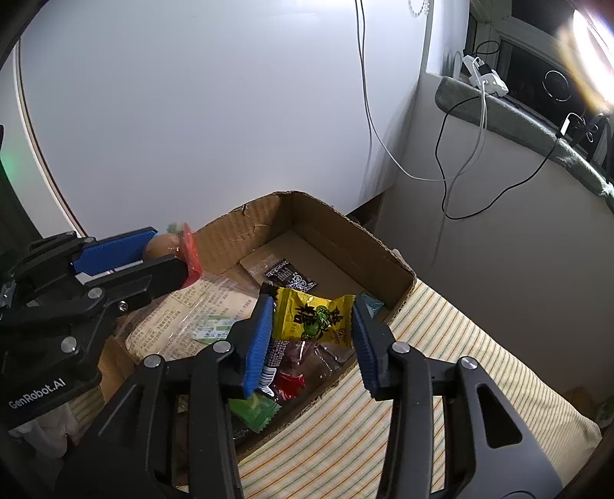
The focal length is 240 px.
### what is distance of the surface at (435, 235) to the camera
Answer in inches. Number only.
21.5

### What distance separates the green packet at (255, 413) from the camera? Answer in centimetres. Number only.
11.4

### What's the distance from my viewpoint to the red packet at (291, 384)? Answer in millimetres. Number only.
141

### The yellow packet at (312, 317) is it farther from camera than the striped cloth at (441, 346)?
No

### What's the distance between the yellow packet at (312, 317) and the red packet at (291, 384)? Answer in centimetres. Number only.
6.9

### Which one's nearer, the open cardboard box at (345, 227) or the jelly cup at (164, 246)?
jelly cup

